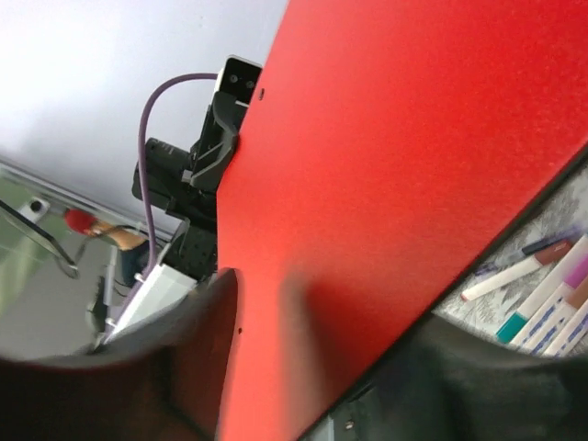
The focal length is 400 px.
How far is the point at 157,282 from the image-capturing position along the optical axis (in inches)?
19.33

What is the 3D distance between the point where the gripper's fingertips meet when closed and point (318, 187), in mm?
33

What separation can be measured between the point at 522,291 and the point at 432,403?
356mm

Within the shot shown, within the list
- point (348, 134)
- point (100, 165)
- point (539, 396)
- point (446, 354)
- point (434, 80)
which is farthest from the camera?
point (100, 165)

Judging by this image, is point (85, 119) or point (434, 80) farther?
point (85, 119)

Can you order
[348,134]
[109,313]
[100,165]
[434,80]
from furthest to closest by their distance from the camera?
[100,165] > [109,313] > [348,134] > [434,80]

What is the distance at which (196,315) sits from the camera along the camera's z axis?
0.095 meters

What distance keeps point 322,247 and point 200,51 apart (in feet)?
2.025

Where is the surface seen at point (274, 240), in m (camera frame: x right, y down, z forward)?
(-0.008, 0.008, 0.170)

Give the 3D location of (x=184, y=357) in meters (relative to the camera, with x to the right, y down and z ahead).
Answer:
(-0.022, 0.027, 0.078)

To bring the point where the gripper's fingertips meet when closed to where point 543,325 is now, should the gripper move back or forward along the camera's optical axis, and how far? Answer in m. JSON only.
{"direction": "forward", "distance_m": 0.172}

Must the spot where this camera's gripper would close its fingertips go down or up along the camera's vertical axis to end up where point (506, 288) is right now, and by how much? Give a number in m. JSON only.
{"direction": "down", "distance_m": 0.047}

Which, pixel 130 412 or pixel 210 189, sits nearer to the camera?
pixel 130 412

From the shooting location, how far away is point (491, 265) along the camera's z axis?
1.313 feet

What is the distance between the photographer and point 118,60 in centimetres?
67.0

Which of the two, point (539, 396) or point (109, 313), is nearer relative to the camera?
point (539, 396)

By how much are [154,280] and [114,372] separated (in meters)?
0.466

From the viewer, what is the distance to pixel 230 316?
0.406ft

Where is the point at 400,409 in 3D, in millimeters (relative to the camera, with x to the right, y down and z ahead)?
(23, 42, 86)

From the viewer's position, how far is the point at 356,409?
0.506 m

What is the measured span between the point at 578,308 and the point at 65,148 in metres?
0.834

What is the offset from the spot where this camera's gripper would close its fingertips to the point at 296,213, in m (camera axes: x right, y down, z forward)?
(-0.001, -0.023, 0.008)

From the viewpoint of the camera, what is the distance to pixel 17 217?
2.264 ft

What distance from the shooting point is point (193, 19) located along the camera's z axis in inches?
24.73

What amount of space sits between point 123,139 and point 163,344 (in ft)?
2.479

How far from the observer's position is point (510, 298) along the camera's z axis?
0.373 meters

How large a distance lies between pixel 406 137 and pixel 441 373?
6.5 centimetres
